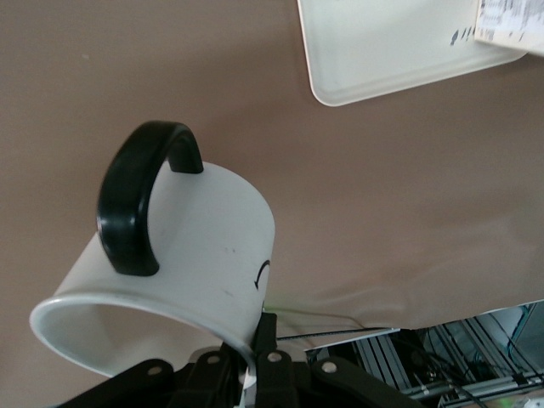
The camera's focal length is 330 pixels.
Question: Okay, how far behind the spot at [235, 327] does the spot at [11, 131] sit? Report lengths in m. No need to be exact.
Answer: 0.28

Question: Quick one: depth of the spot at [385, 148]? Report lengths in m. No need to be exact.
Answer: 0.50

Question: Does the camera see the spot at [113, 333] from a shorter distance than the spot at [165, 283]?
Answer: nope

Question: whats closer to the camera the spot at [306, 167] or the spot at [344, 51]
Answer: spot at [344, 51]

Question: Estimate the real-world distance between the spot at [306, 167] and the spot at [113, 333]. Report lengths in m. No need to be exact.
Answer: 0.37

